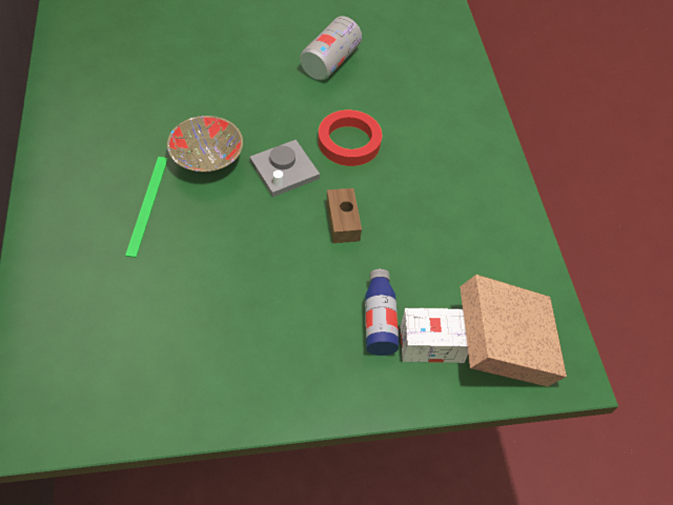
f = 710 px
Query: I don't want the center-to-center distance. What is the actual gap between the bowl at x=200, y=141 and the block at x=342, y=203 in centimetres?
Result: Approx. 15.7 cm.
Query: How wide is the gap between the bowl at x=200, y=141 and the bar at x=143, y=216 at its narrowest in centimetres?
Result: Approx. 2.6 cm.
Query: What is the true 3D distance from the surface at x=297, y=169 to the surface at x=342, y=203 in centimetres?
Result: Approx. 11.0 cm.
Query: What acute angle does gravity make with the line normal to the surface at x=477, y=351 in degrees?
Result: Approx. 65°.
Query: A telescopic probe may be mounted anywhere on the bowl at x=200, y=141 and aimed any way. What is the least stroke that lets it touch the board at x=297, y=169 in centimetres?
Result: Approx. 2.4 cm.
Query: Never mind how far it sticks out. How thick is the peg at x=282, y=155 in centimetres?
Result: Approx. 4.3 cm.
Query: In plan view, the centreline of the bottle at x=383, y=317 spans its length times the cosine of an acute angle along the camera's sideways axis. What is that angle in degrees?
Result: Approx. 90°.
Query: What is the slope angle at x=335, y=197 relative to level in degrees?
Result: Approx. 1°.
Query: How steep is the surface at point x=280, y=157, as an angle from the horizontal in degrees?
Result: Approx. 1°.
